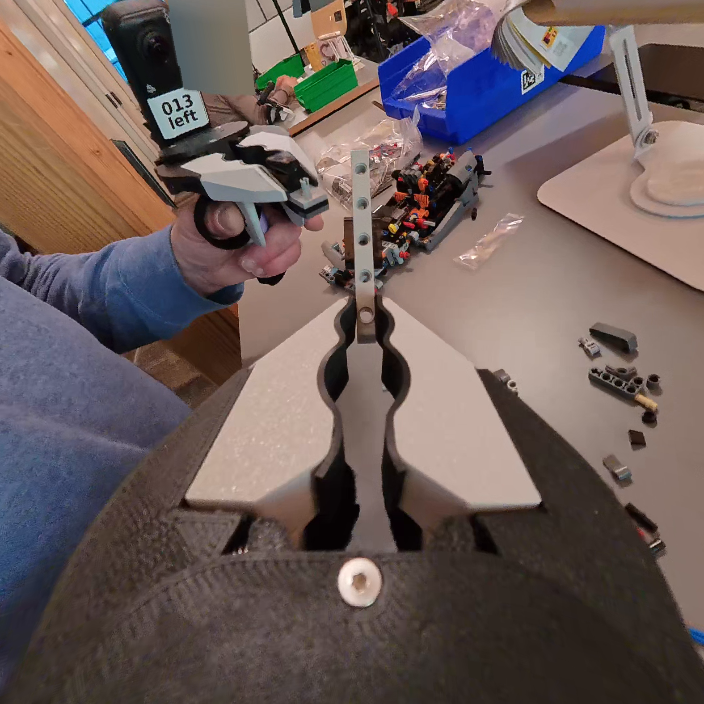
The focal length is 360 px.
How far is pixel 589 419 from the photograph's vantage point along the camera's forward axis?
0.243m

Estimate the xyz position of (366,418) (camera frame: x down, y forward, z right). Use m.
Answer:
(0.056, 0.320, 0.014)

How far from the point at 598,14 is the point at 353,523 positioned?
41.1 cm

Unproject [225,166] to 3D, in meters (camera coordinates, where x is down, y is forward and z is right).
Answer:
(-0.114, 0.215, -0.076)

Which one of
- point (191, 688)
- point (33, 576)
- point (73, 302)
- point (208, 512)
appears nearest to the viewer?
point (191, 688)

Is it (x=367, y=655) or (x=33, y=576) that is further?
(x=33, y=576)

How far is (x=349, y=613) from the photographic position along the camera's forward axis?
4.9cm

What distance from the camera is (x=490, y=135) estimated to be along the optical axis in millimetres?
506

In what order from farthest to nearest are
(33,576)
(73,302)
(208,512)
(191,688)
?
(73,302) → (33,576) → (208,512) → (191,688)

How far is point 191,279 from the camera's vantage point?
350mm

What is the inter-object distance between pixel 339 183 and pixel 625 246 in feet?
1.364

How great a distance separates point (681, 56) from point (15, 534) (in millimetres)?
793

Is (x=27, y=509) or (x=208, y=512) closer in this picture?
(x=208, y=512)

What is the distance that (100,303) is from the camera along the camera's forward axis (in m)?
0.371

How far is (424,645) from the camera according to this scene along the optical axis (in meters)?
0.046

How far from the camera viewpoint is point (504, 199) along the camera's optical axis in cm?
41.1

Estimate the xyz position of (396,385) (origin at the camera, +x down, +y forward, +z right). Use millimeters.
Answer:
(9, 103, 13)

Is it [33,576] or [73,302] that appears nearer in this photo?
[33,576]

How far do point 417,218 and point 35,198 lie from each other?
24.29 inches

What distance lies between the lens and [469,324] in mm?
330

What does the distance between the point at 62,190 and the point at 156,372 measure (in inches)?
80.43

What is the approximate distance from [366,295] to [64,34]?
5791 mm

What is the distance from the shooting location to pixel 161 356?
254.5 centimetres
